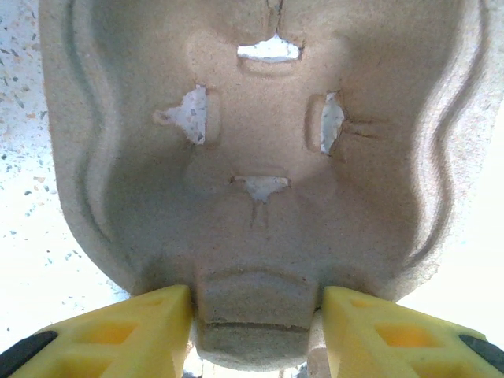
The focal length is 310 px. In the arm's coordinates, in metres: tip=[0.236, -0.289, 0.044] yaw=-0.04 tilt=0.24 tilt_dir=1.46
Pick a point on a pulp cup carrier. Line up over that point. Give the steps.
Pulp cup carrier: at (260, 181)
Spot straight below the gripper: (256, 301)
Offset right in the image ≈ 0.002 m
Offset up in the image ≈ 0.031 m
Image right, in the arm's axes = (cos(yaw), sin(yaw)) = (cos(-0.04), sin(-0.04)) = (0.999, -0.040)
Image up, in the arm's axes = (-sin(yaw), cos(yaw)) = (0.040, 0.999)
Move = offset right · image right + offset up · image up = 0.002 · (0.999, -0.040) + 0.031 · (0.040, 0.999) = (0.003, 0.031) m
Target = tip + move = (0.236, -0.289) + (0.003, 0.031) = (0.239, -0.258) m
Length of the move = √(0.003² + 0.031²) = 0.031 m
Lined up before moving (within 0.02 m)? 0.031 ≥ 0.02, so no
